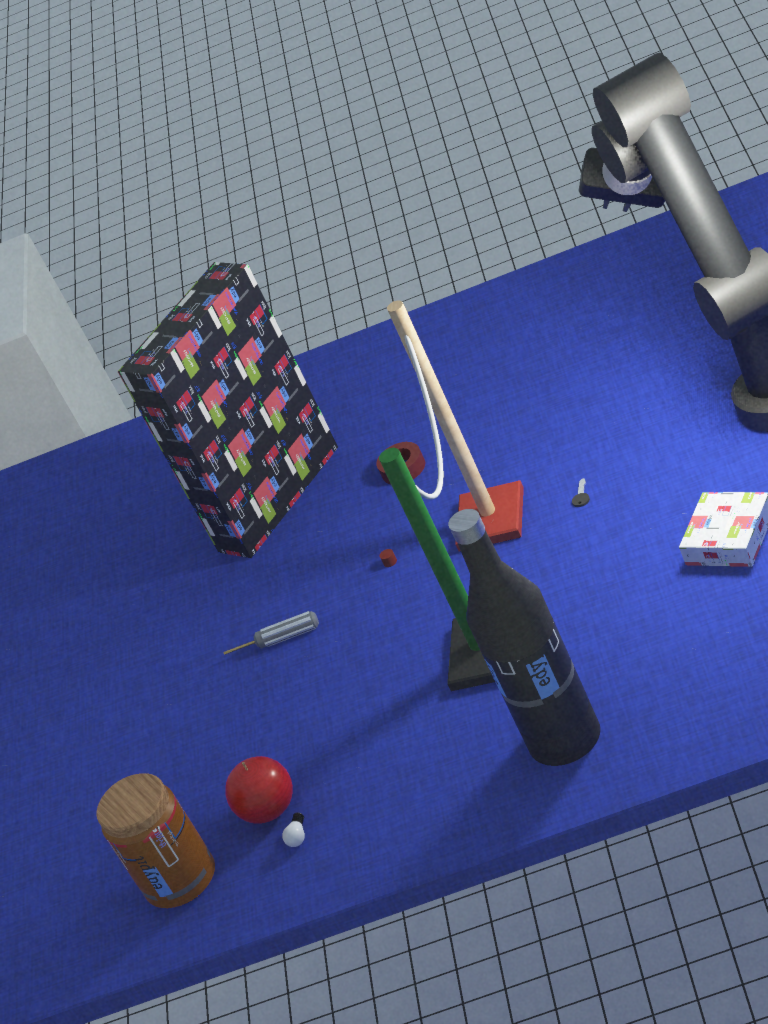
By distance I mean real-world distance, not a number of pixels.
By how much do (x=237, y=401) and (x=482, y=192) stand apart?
6.516 feet

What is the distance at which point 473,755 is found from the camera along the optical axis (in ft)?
7.559

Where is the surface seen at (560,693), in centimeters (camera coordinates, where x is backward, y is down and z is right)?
(-219.6, 17.5, 17.0)

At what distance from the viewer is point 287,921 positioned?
222.7cm

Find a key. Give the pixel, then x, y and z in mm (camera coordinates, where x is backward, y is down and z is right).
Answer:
(581, 496), at (-2541, -17, 220)

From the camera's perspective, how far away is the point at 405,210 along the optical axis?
4572 mm

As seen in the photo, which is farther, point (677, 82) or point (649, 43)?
point (649, 43)

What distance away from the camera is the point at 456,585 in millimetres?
2341

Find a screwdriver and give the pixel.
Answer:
(282, 631)

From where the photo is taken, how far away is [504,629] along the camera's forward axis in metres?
2.136

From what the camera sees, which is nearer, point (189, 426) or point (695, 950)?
point (189, 426)

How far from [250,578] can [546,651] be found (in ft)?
1.910

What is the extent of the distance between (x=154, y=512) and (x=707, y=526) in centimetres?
76.1

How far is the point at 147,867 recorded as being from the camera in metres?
2.252

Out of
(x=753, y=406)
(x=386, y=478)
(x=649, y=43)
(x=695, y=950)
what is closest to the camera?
(x=753, y=406)

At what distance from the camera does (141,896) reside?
2.327 meters

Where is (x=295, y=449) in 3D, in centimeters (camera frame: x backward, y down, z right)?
(-272.1, -7.5, -10.6)

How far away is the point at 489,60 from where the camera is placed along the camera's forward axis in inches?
193.24

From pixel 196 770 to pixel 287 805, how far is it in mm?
155
